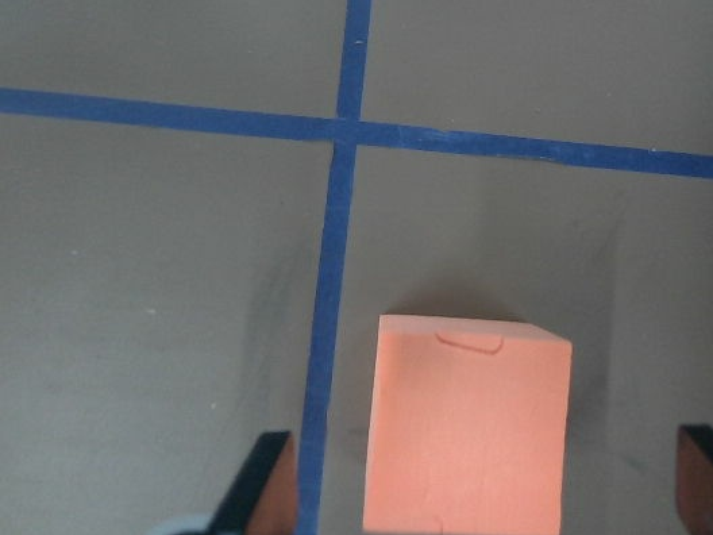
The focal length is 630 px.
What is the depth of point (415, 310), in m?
0.251
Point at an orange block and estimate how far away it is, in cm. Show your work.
Position in the image: (469, 393)
Edges: (370, 422), (563, 434)
Span in the image = sqrt((563 - 370)**2 + (434 - 422)**2) = 193 px
True span ~ 5.9 cm
Distance = focal length * true span / span in the image = 630 * 5.9 / 193 = 19.3 cm
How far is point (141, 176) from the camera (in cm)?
24.7
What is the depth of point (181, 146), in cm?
24.9
